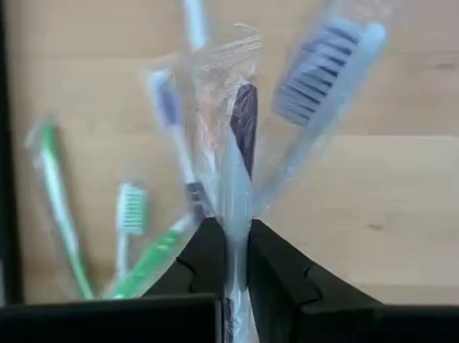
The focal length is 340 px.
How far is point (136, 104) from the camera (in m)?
0.207
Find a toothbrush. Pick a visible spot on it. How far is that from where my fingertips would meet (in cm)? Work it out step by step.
Where the fingertips would meet: at (234, 231), depth ~ 11.0 cm
Toothbrush: at (43, 132), depth ~ 21.3 cm
Forward = object depth - fingertip depth = 21.3 - 11.0 = 10.3 cm
Right of the fingertips ~ -11.1 cm
Down from the fingertips ~ -4.4 cm
Total distance = sqrt(forward**2 + right**2 + down**2) = sqrt(10.3**2 + (-11.1)**2 + (-4.4)**2) = 15.8 cm
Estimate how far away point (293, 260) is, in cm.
7.6
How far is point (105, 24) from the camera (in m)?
0.203
